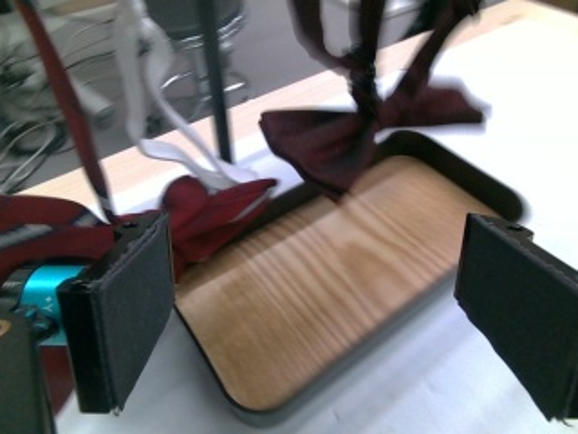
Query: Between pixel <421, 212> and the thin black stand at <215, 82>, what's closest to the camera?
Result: the thin black stand at <215, 82>
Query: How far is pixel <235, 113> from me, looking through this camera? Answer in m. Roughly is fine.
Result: roughly 0.37 m
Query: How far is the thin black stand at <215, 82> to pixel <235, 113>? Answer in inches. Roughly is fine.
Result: roughly 9 in
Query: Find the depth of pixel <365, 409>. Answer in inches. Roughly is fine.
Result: roughly 7 in
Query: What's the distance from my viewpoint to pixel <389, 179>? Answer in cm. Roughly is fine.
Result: roughly 27 cm
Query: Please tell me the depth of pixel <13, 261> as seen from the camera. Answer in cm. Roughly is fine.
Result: roughly 9 cm
